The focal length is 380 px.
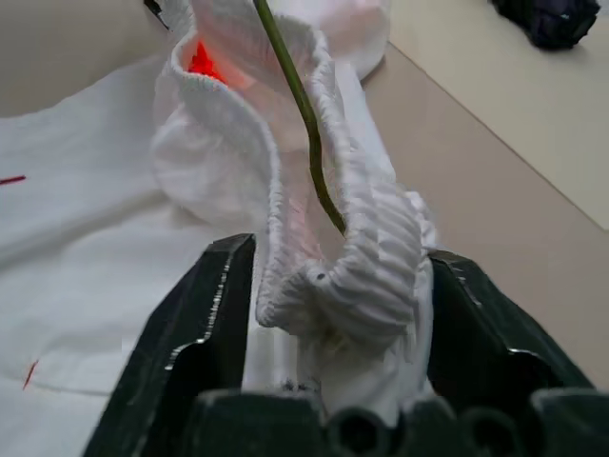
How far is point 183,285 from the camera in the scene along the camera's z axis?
0.071m

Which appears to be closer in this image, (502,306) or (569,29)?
(502,306)

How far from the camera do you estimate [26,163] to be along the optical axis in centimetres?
23.0

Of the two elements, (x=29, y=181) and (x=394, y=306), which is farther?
(x=29, y=181)

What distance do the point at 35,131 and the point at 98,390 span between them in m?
0.182

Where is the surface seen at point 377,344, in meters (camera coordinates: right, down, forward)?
(0.014, 0.022, 0.072)

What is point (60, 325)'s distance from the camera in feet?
0.566

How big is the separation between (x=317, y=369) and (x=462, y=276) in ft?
0.114

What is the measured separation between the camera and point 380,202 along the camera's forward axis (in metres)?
0.076

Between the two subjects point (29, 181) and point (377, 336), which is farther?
point (29, 181)

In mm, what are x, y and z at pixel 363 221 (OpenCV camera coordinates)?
(11, -1, 71)

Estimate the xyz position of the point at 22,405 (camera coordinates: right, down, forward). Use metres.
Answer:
(-0.116, 0.074, 0.154)

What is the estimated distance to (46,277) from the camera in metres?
0.188

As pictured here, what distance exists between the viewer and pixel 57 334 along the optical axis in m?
0.169

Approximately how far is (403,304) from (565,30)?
1.634ft

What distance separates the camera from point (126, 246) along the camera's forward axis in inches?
8.07

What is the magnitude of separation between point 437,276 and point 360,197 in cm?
2.1

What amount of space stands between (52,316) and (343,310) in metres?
0.166

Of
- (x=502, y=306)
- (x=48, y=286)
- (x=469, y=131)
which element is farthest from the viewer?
(x=469, y=131)

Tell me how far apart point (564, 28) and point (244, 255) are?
504mm

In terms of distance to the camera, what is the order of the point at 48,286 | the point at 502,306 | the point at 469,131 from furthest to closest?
the point at 469,131
the point at 48,286
the point at 502,306

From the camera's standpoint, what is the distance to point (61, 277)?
0.189m

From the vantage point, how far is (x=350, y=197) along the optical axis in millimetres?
74
